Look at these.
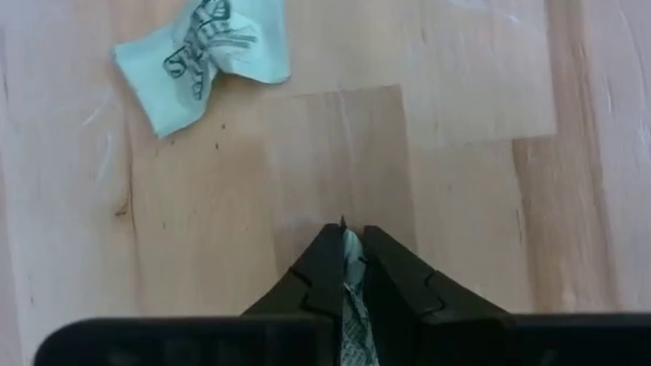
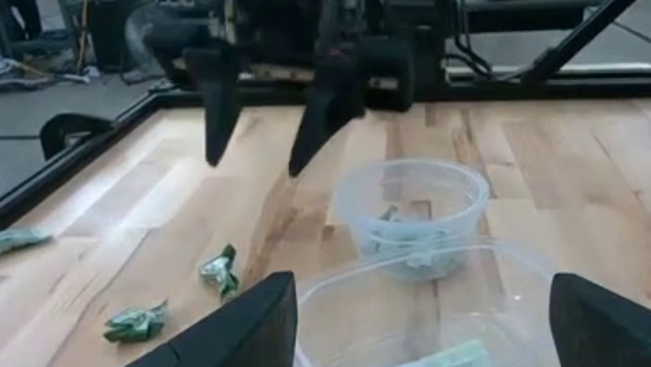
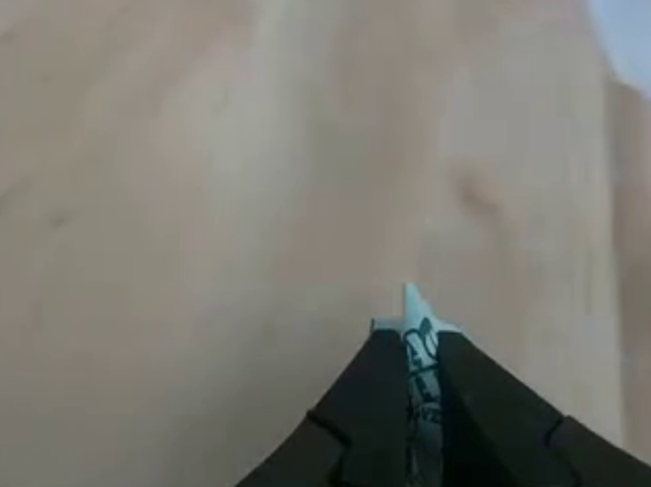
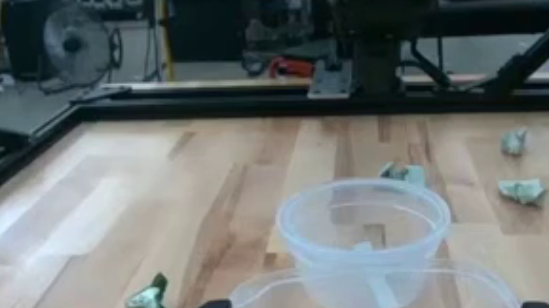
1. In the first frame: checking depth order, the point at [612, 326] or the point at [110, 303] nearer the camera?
the point at [612, 326]
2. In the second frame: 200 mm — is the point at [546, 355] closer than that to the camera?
nope
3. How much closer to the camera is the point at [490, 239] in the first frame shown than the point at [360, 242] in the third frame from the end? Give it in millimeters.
297 mm
